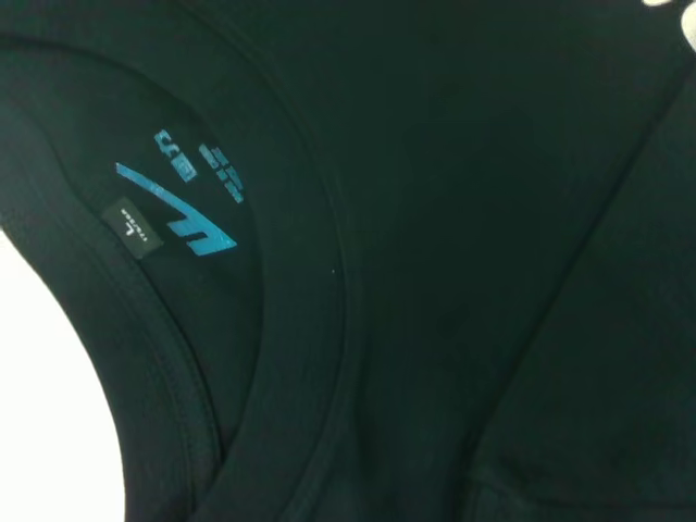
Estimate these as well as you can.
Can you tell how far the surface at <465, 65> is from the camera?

approx. 20.3 centimetres

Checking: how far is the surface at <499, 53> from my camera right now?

approx. 20.3 centimetres

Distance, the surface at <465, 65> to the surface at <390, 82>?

approx. 2.3 centimetres

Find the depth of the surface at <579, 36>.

approx. 20.2 centimetres

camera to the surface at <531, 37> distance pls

approx. 20.2 centimetres

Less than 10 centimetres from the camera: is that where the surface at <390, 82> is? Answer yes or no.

no

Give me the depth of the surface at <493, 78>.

approx. 20.3 centimetres

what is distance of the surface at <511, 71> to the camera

approx. 20.3 centimetres

